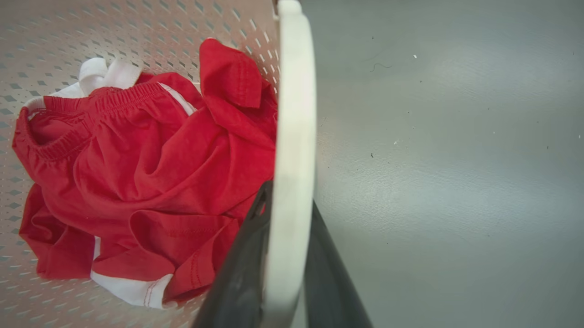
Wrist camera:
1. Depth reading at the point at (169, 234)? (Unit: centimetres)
15.0cm
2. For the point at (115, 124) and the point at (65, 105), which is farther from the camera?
the point at (65, 105)
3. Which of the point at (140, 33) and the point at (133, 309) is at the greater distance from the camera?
the point at (140, 33)
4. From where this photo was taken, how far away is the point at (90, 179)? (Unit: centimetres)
16.8cm
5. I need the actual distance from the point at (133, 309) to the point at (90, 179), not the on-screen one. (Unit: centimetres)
10.4cm
